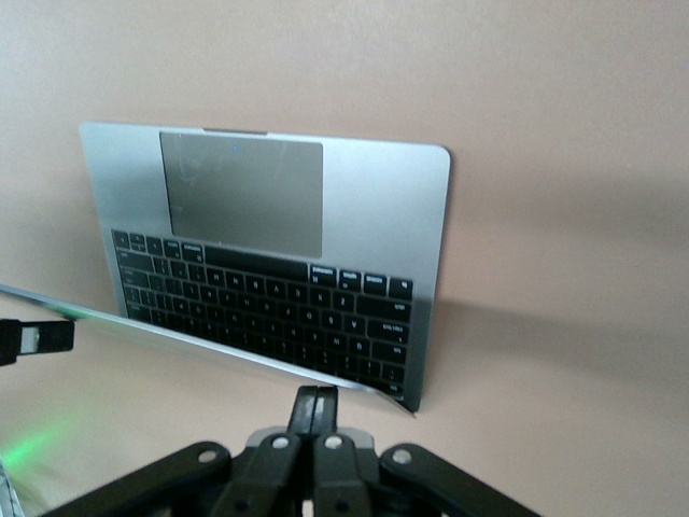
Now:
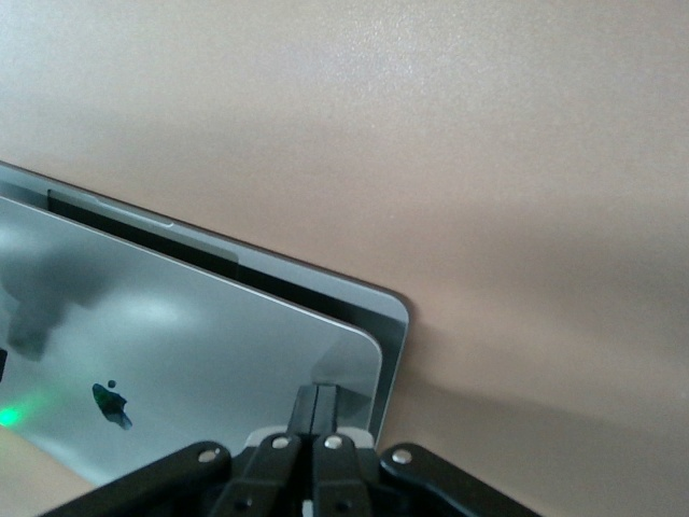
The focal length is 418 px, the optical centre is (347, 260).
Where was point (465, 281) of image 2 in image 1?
[483, 126]
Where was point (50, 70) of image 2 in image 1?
[154, 40]
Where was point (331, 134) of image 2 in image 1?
[380, 44]
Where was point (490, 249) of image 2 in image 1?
[496, 100]
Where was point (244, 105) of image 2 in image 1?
[315, 36]
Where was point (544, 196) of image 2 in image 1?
[526, 57]
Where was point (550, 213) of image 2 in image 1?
[531, 68]
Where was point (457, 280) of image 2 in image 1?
[477, 127]
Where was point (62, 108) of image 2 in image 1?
[167, 67]
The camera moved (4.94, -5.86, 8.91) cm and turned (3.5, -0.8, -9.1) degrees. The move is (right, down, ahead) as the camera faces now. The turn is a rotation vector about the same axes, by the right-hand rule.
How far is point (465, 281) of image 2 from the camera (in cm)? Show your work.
In image 1: (483, 126)
Lens distortion: small
Corrected for the turn = (483, 126) rotated by (-3.5, 0.8, 9.1) degrees = (505, 176)
Parallax in y = 176 - 281 = -105 px
Pixels from centre = 176 - 260 = -84 px
Depth = (focal length × move down - pixels from centre × move ahead) / parallax = (418 × (-5.86) - (-84) × 8.91) / (-105) = (-2449.48 - (-748.44)) / (-105) = -1701.04 / (-105) = 16.2 cm
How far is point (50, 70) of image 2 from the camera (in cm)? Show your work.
In image 1: (154, 40)
Lens distortion: small
Corrected for the turn = (154, 40) rotated by (-3.5, 0.8, 9.1) degrees = (201, 47)
Parallax in x = 201 - 50 = 151 px
Pixels from centre = 201 - 347 = -146 px
Depth = (focal length × move right - pixels from centre × move ahead) / parallax = (418 × 4.94 - (-146) × 8.91) / 151 = (2064.92 - (-1300.86)) / 151 = 3365.78 / 151 = 22.3 cm
